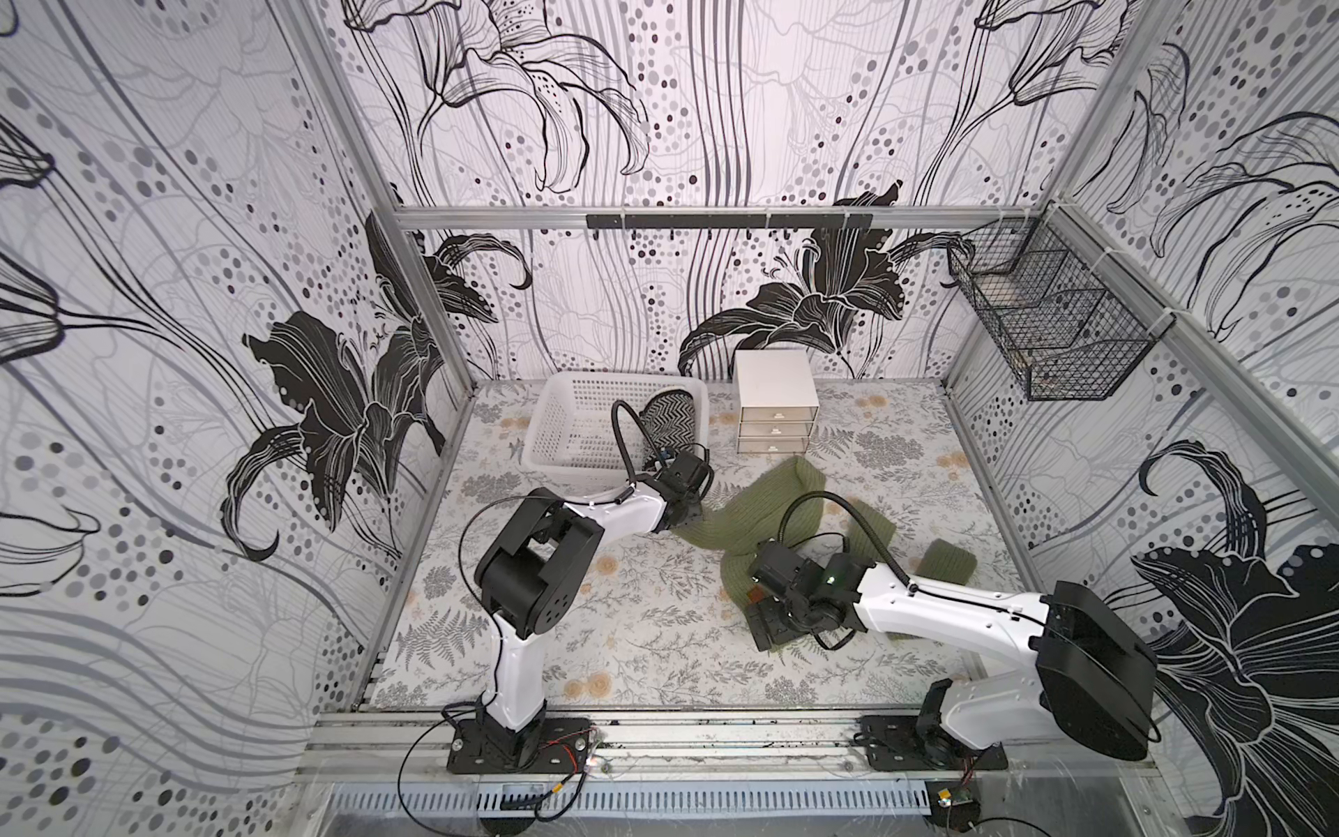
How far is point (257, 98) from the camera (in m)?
0.654
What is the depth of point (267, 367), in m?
0.675
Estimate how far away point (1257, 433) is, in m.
0.576
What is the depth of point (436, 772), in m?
0.729
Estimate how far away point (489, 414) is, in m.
1.177
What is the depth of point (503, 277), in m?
1.054
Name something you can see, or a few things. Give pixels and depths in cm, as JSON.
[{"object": "white slotted cable duct", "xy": [658, 800], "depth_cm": 71.5}, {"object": "white small drawer box", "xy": [777, 394], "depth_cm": 102.0}, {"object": "small black electronics box", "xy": [952, 803], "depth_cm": 72.8}]
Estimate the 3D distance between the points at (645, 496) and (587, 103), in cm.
62.5
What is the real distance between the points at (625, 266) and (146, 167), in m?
0.677
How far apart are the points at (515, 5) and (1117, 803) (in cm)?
139.8
